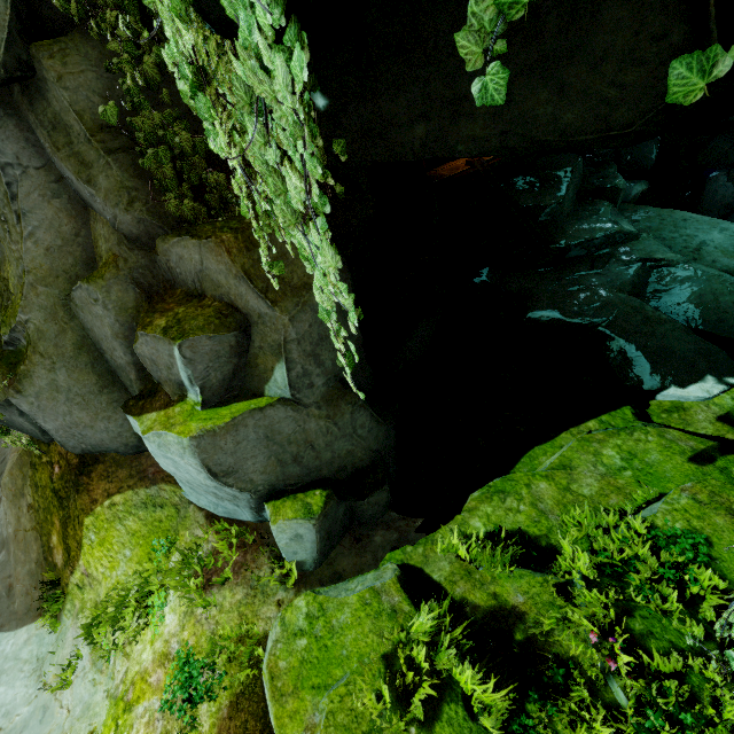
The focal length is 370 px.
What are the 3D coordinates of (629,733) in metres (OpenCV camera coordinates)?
(2.71, 3.79, 3.80)

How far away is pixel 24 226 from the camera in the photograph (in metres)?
5.58

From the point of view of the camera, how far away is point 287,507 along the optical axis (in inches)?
216

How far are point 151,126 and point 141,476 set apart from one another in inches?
220

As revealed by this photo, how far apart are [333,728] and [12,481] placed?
793cm

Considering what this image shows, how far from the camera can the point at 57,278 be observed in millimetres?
5816

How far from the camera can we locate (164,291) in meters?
5.55

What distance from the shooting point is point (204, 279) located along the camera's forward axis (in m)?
5.13

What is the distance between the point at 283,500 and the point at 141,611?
10.1 feet

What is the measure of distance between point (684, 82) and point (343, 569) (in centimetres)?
630

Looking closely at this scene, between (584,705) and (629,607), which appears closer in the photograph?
(584,705)

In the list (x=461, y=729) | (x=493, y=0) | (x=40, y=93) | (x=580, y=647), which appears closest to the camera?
(x=493, y=0)

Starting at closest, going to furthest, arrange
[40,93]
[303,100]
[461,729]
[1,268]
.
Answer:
[303,100], [461,729], [40,93], [1,268]

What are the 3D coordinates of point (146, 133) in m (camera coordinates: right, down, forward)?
(-2.87, -3.04, 4.77)

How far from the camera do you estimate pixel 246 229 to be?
4840 mm

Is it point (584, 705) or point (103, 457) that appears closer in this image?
point (584, 705)

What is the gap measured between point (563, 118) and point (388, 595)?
17.8 ft

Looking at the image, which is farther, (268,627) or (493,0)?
(268,627)

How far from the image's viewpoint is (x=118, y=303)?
17.6ft

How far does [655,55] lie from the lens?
1957mm

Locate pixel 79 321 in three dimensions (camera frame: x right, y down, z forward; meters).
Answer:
(-4.66, -0.74, 5.96)

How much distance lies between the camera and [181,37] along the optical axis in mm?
2453

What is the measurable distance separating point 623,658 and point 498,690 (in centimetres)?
137
